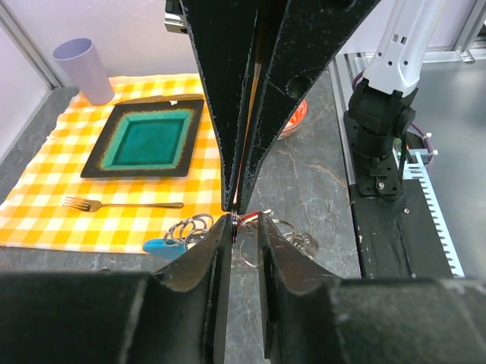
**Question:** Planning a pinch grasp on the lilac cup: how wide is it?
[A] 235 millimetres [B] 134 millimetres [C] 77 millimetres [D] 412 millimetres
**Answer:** [C]

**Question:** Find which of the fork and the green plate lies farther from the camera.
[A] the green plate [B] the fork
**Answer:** [A]

